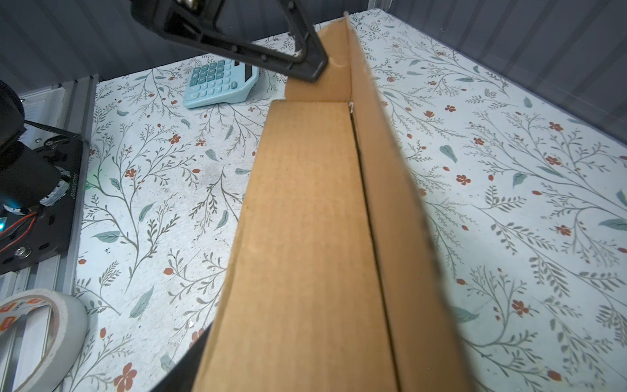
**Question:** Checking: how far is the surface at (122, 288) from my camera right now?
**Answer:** Somewhere near 23.4 centimeters.

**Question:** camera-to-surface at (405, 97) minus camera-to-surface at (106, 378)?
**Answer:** I'd say 19.2 centimeters.

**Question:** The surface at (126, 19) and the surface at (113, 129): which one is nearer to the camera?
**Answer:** Looks like the surface at (113, 129).

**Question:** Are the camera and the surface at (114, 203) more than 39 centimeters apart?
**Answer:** nope

